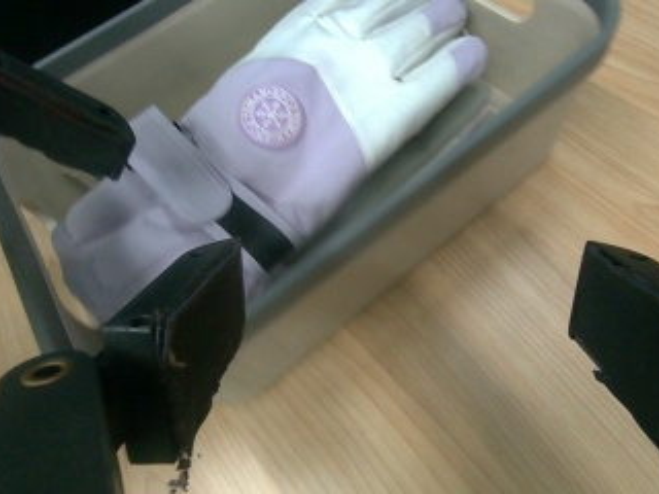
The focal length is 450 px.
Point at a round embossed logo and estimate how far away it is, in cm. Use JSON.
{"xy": [272, 112], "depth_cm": 20.4}
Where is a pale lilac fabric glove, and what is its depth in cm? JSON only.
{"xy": [359, 66], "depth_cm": 21.4}
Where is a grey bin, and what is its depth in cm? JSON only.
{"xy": [468, 159], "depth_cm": 17.1}
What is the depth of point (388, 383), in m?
0.21
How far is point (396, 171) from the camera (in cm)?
23.6
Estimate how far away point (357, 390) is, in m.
0.21
